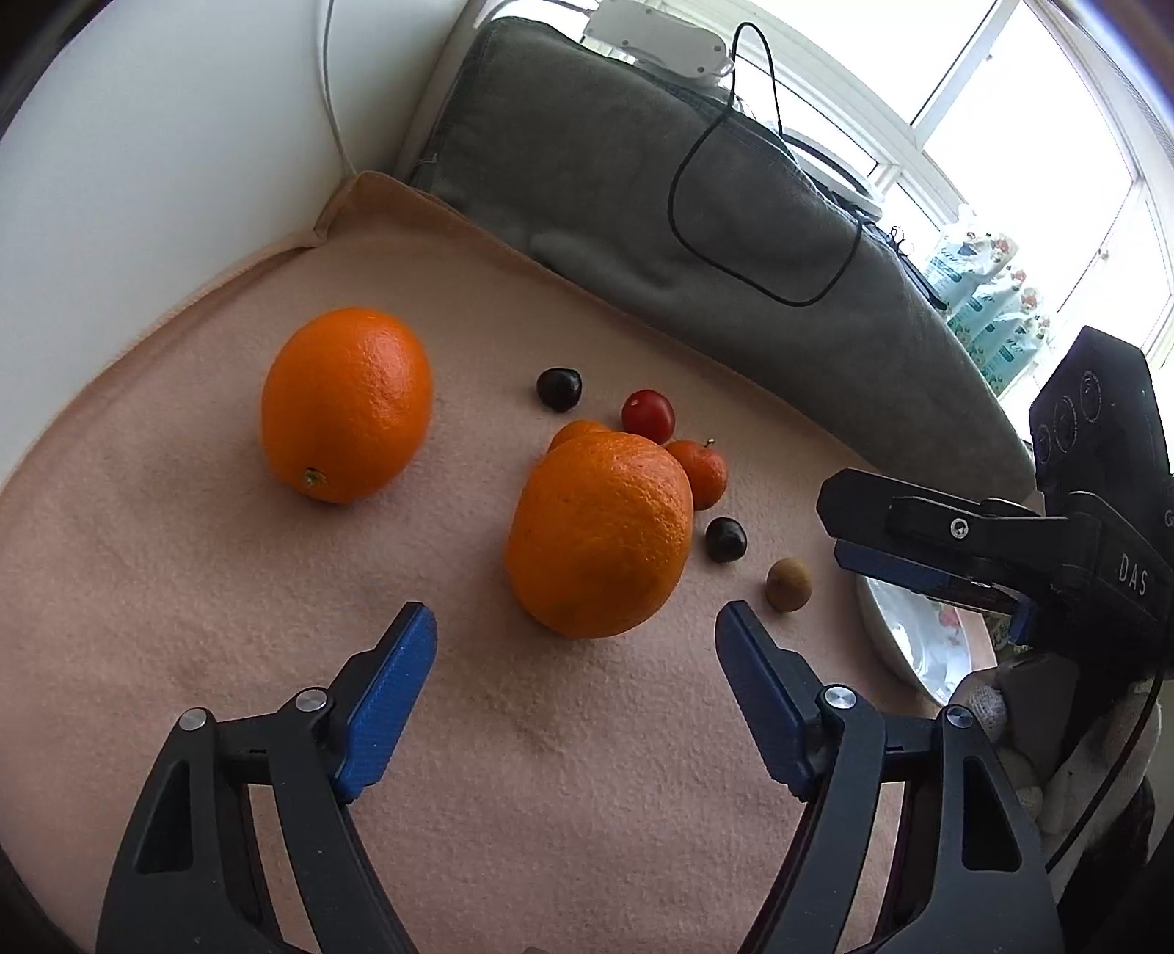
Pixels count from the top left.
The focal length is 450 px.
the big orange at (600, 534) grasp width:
5.6 cm
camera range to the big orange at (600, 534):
12.7 cm
